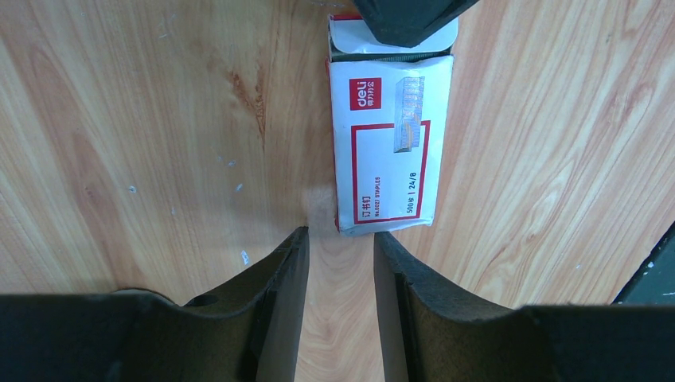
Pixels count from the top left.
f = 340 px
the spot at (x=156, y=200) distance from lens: 13.5 centimeters
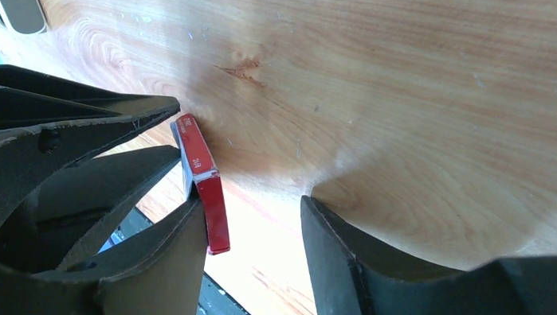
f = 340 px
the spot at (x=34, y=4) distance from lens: 27.4 centimeters
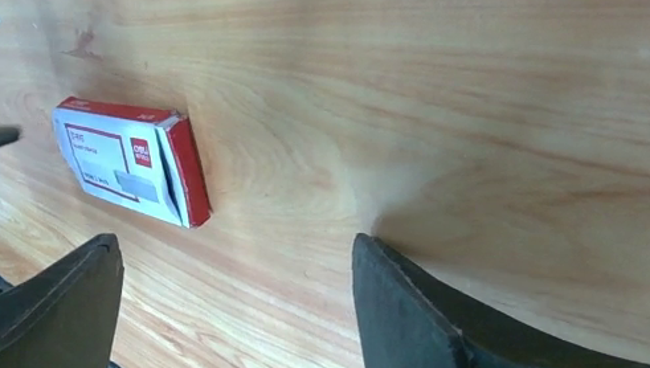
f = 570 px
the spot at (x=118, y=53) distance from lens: 18.9 centimeters
